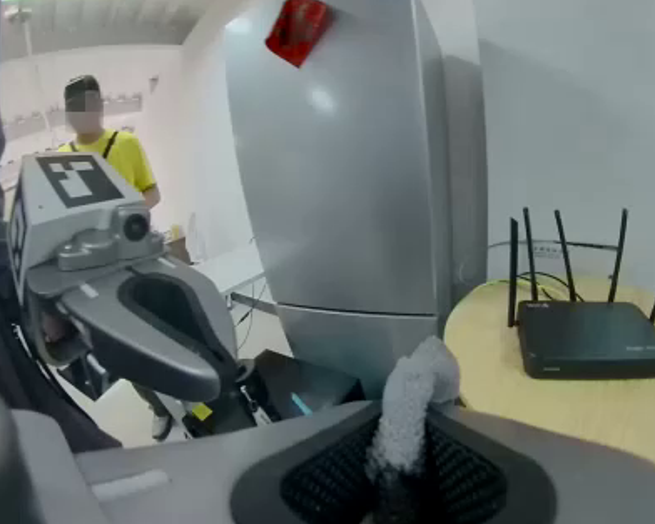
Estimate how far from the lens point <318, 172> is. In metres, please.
0.561 metres

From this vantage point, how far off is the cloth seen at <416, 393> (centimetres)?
8.8 centimetres

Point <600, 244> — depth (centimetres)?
42.7 centimetres

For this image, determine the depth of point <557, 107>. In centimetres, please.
42.4 centimetres

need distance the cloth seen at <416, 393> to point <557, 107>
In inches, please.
30.8 inches

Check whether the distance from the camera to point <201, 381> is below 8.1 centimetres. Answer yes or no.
no

